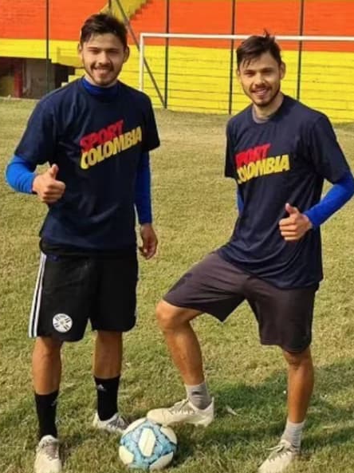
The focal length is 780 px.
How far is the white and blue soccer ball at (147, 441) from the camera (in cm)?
302.7
